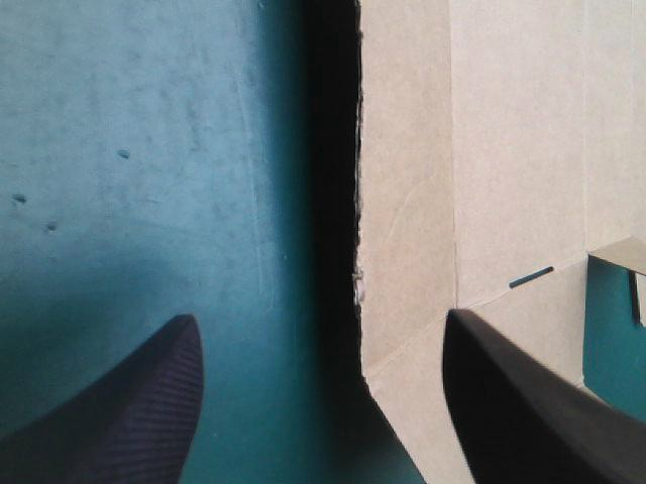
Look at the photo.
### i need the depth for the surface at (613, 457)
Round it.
The camera is 6 cm from the surface at (613, 457).

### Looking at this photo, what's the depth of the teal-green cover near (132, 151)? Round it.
The depth is 16 cm.

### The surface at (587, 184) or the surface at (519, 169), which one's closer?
The surface at (519, 169) is the nearer one.

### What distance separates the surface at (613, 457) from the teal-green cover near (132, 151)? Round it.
roughly 14 cm

